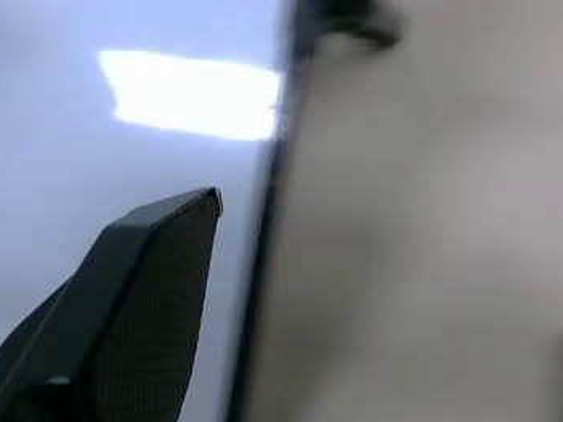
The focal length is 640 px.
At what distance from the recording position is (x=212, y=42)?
16.5cm

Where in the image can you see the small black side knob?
(348,2)

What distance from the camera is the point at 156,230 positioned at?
0.265 ft

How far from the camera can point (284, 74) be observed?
6.30 inches

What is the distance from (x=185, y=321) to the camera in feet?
0.303

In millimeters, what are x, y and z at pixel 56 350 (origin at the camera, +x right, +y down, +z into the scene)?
(-22, 13, 66)

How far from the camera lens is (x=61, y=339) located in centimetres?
6.7

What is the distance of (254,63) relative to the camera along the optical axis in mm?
162

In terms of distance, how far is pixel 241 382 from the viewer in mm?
160

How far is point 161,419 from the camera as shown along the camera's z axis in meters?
0.083

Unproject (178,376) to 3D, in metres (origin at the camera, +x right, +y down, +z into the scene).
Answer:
(-0.014, 0.022, 0.091)
